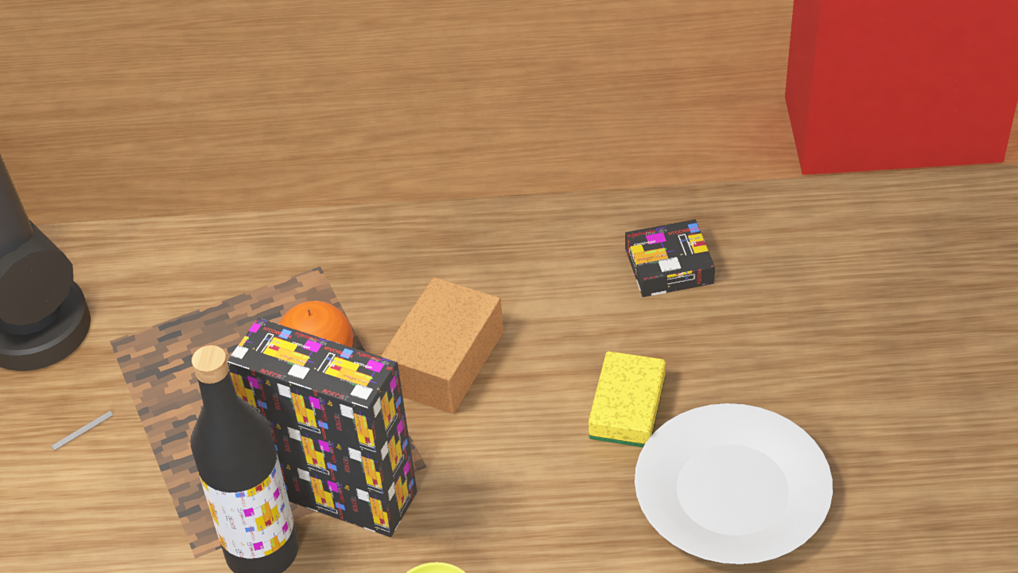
How far into the scene is the sponge at (627,399), counting from the camera? Use feet. Answer in a sentence.
The camera is separated from the sponge at (627,399) by 5.9 ft.
What's the distance to the spot at pixel (545,111) from the camera position? Use feet. Answer in a sentence.
The spot at pixel (545,111) has a depth from the camera of 11.5 ft.
How far does the spot at pixel (685,244) lie from the point of view of this shot? Use feet. Answer in a sentence.
The scene depth at the spot at pixel (685,244) is 6.4 ft.
Depth to the spot at pixel (557,434), please. Use feet. Answer in a sentence.
The camera sees the spot at pixel (557,434) at a depth of 5.9 ft.
What's the camera's distance to the bottle at (240,473)? Use feet. Answer in a sentence.
The bottle at (240,473) sits 5.2 ft from the camera.
Is the box at (445,343) less than 2 ft out from the lens? Yes or no?
no
Okay, the spot at pixel (394,196) versus the spot at pixel (775,454): which one's closer to the camera? Answer in a sentence.
The nearer to the camera, of the spot at pixel (394,196) and the spot at pixel (775,454), is the spot at pixel (775,454).
What is the Euclidean distance between the bottle at (240,473) and the sponge at (627,399)? Use feet. Answer in a sentence.
A string stretched from the bottle at (240,473) to the sponge at (627,399) would measure 1.4 ft.
